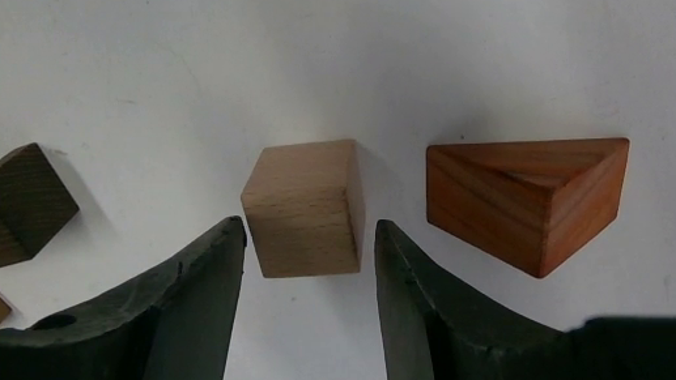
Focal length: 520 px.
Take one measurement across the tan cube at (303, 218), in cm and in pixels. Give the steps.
Real span ≈ 4.1 cm
Endpoints: (296, 144), (310, 276)
Span in the image = √((310 - 296)² + (276 - 144)²) = 133 px
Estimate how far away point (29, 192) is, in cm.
17.0
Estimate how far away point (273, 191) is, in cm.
13.8
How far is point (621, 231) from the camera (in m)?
0.166
